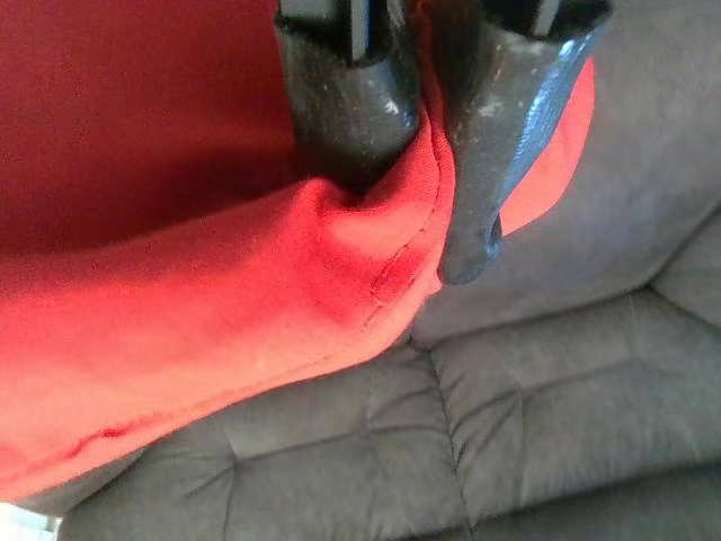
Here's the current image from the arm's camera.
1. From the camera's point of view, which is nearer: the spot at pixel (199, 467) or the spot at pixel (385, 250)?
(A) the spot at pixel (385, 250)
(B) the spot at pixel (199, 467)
A
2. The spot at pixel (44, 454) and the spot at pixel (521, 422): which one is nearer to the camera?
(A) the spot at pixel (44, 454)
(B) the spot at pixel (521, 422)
A
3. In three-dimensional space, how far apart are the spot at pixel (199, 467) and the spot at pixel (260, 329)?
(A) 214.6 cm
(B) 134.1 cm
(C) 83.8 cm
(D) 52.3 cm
C
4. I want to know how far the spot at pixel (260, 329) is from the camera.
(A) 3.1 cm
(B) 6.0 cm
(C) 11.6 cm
B
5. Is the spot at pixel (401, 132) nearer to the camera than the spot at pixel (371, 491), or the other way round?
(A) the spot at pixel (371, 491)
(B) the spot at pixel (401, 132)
B
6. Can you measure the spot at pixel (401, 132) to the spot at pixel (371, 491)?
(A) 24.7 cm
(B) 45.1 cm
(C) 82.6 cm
C
